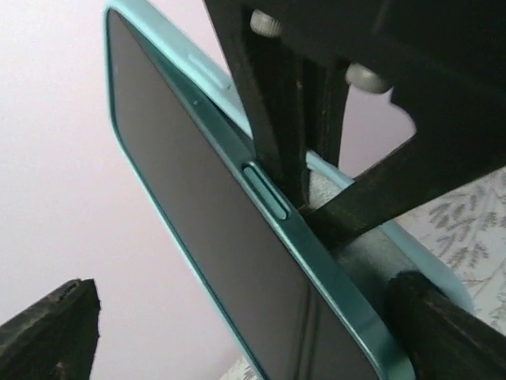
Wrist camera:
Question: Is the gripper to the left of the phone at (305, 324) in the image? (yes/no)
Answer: Yes.

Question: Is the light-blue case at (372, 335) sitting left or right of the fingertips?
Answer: Right.

